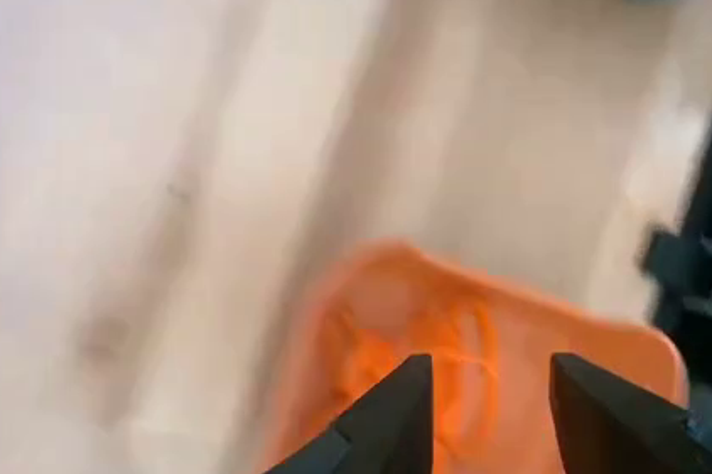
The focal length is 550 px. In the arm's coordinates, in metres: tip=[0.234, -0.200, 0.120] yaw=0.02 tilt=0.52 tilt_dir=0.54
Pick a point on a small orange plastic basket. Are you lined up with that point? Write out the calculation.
Small orange plastic basket: at (397, 306)
Where the gripper would land: (330, 309)
Gap right in the image ~ 0.028 m
Gap up in the image ~ -0.001 m
Image right, in the arm's axes = (cos(yaw), sin(yaw)) = (cos(0.02), sin(0.02)) = (1.000, 0.020)
Image up, in the arm's axes = (-sin(yaw), cos(yaw)) = (-0.020, 1.000)
Move = gap right * image right + gap up * image up = 0.028 * (1.000, 0.020) + (-0.001) * (-0.020, 1.000) = (0.028, 0.000) m
Target = tip + move = (0.234, -0.200) + (0.028, 0.000) = (0.262, -0.200) m
Distance to move = sqrt(0.028**2 + 0.000**2) = 0.028 m
Lined up (within 0.02 m)? 0.028 >= 0.02, so no
